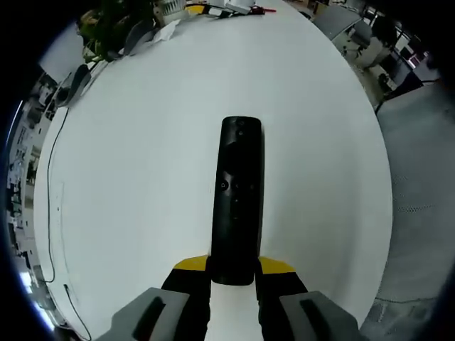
> How wide should I open the fingers to get around the long black remote control at column 237, row 219?
Around 3.5 cm
> Camera distance of the long black remote control at column 237, row 219?
Around 10.6 cm
